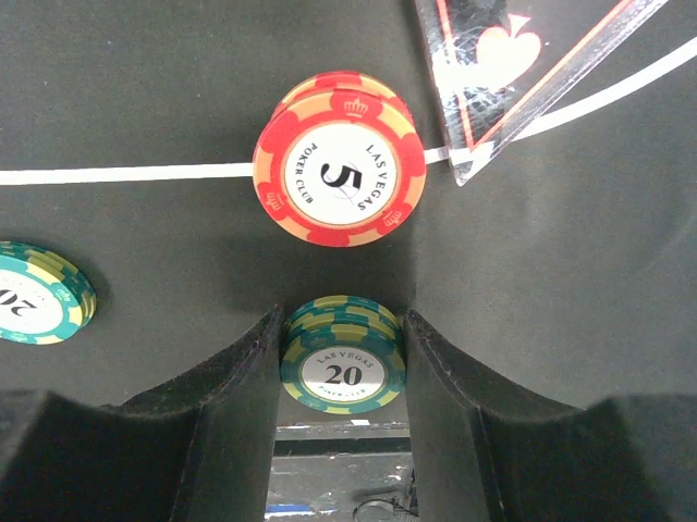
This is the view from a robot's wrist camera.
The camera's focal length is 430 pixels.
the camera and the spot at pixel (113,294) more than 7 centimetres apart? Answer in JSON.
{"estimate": true}
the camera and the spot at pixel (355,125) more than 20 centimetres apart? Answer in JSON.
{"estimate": false}
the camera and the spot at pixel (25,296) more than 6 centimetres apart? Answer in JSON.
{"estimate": true}
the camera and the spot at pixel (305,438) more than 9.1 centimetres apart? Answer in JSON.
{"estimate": true}
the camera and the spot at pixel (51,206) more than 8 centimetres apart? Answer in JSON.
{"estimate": true}
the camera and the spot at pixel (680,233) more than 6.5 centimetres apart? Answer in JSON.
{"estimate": true}
